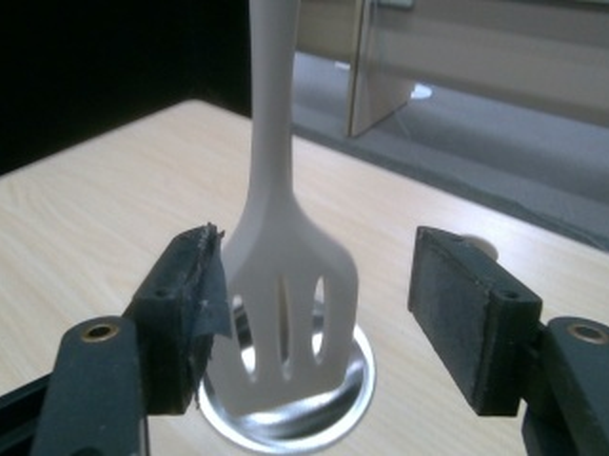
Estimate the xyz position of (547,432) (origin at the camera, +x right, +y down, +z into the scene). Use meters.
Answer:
(0.038, 0.032, 0.068)

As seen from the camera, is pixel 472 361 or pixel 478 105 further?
pixel 478 105

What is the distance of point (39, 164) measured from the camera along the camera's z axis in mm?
555

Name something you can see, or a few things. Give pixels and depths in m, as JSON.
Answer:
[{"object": "blade", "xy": [288, 304], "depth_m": 0.183}]

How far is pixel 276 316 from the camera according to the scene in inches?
7.20

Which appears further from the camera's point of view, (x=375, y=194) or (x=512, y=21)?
(x=512, y=21)

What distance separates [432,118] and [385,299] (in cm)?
197.5

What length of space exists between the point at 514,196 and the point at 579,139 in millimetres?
688

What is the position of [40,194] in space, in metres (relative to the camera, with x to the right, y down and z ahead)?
(-0.333, -0.042, 0.499)

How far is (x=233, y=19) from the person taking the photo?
122.7 cm

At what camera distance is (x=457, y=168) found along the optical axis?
1821 millimetres

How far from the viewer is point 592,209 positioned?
5.330 feet

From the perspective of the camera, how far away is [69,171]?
0.541 meters

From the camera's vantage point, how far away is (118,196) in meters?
0.504

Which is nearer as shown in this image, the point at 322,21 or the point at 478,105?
the point at 322,21

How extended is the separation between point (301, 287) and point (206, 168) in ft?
1.375

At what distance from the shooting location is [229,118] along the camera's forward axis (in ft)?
2.227

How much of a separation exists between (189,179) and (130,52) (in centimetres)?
63.6
